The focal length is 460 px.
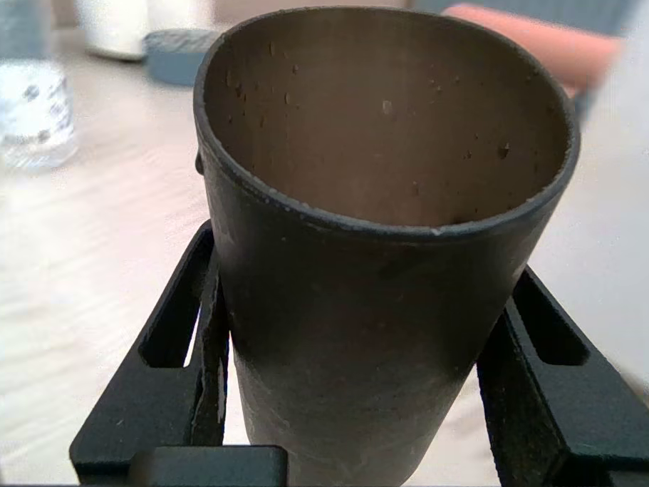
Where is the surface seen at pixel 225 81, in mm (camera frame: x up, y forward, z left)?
(41, 117, 25)

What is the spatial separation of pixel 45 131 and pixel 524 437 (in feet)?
1.51

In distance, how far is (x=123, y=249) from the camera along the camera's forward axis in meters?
0.35

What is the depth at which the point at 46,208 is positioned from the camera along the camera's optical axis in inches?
15.00

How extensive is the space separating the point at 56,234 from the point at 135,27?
479mm

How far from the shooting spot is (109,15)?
0.70m

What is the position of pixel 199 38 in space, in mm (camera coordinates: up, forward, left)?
(309, 693, 189)

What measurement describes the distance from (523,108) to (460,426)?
7.67 inches

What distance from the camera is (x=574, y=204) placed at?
298mm

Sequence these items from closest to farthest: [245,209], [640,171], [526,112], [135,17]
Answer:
1. [245,209]
2. [526,112]
3. [640,171]
4. [135,17]

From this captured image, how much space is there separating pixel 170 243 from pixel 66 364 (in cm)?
12.7

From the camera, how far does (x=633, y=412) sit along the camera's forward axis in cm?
9.0

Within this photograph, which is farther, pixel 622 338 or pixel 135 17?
pixel 135 17

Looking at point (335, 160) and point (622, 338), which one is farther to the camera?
point (622, 338)

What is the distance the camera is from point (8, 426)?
0.739 ft

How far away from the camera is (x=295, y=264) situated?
0.08m

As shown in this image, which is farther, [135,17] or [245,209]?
[135,17]

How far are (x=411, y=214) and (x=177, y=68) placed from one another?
0.60 m

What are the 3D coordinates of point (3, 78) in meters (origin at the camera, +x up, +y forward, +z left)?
(0.145, 0.390, 0.280)

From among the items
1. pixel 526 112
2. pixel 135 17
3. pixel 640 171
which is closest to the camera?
pixel 526 112

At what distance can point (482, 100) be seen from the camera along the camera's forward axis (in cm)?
12.9

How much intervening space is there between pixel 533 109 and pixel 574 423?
2.80 inches

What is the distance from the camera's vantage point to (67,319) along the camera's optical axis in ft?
0.94
